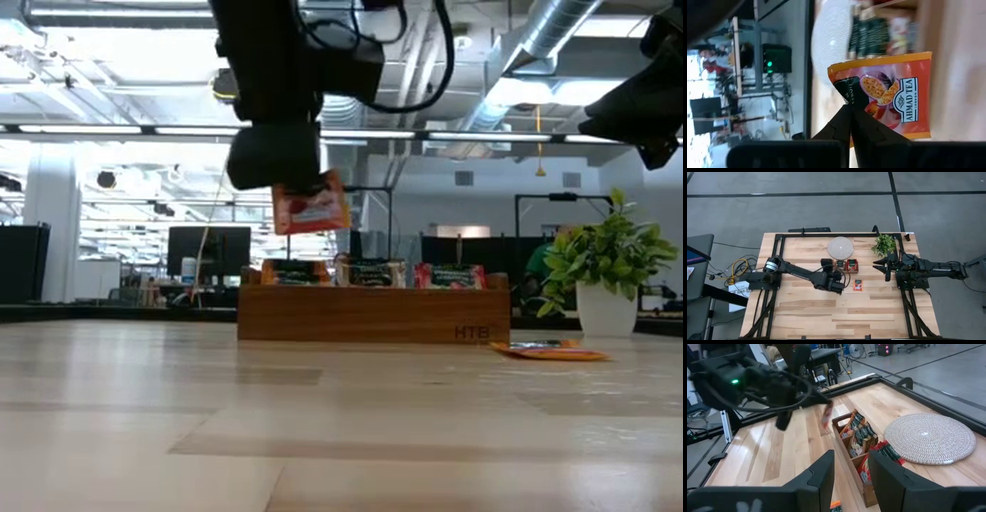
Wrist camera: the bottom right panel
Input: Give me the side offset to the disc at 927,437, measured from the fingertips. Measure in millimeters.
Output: Right 211mm.
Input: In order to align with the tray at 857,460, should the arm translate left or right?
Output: Right.
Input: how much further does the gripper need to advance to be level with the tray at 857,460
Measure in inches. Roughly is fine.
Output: 7in.
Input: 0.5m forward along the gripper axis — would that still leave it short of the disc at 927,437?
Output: No.
